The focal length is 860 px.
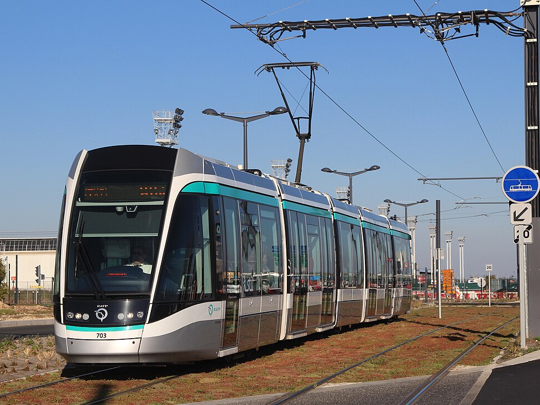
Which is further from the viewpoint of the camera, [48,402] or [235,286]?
[235,286]

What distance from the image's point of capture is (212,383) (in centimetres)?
1274

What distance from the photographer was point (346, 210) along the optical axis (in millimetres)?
23583

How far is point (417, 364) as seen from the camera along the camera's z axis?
1476 cm

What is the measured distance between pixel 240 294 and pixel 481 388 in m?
4.78

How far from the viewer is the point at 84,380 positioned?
13137 mm

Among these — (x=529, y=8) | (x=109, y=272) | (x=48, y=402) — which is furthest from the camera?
(x=529, y=8)

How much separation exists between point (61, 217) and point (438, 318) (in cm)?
2247

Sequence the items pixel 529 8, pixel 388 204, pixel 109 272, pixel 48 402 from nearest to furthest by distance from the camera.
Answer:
1. pixel 48 402
2. pixel 109 272
3. pixel 529 8
4. pixel 388 204

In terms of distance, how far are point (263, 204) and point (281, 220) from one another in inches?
44.1

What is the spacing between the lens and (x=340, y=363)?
15.5 metres

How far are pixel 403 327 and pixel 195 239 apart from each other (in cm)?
1500

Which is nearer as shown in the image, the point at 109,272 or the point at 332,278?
the point at 109,272

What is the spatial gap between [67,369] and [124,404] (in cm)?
450

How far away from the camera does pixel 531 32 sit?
18701 millimetres

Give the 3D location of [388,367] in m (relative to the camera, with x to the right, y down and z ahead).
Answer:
(1.99, 2.77, 14.53)

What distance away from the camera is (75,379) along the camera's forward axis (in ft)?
43.2

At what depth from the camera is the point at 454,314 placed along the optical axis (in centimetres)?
3782

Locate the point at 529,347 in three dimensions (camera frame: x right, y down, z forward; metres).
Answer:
(4.94, 2.76, 16.47)

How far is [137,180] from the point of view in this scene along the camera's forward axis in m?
13.3

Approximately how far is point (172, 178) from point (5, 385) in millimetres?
3942

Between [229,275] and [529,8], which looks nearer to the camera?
[229,275]

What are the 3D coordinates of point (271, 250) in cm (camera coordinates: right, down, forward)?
(2, 91, 1652)
